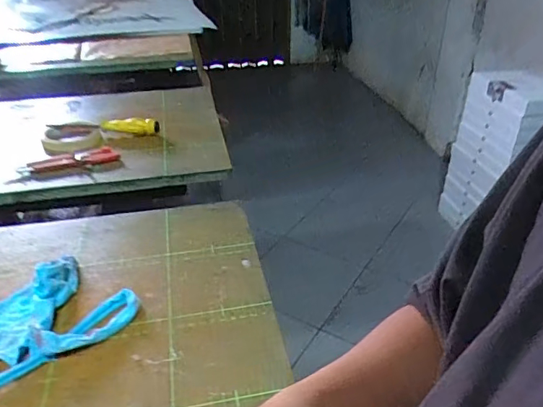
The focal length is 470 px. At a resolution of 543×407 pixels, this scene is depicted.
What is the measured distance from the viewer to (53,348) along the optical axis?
40.6 centimetres

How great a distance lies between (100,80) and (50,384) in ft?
3.695

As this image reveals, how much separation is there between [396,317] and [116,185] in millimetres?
474

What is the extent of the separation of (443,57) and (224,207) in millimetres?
2191

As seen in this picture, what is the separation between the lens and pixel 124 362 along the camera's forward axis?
40.9 cm

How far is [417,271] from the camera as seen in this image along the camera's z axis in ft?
6.691

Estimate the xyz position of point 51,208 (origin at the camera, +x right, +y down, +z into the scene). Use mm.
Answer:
(-327, 8, 705)

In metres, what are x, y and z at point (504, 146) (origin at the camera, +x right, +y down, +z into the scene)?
(0.843, -0.205, 1.715)

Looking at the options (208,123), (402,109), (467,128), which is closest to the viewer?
(208,123)

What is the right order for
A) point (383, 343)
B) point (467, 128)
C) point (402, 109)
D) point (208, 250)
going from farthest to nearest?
point (402, 109) > point (467, 128) > point (208, 250) > point (383, 343)

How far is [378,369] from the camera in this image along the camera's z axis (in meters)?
0.309

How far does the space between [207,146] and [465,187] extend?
55.98 inches

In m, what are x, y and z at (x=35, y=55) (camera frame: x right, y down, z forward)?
(-0.687, -0.431, 1.377)

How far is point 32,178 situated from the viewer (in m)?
0.688

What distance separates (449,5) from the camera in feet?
7.757

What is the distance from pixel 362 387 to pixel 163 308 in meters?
0.235

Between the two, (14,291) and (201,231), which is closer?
(14,291)

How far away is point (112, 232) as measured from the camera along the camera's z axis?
0.575 metres

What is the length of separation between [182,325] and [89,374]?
0.089m

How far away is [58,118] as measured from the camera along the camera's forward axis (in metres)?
0.916

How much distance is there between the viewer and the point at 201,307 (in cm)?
46.6

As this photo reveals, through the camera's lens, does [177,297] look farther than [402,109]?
No

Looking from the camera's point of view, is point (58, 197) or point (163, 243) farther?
point (58, 197)
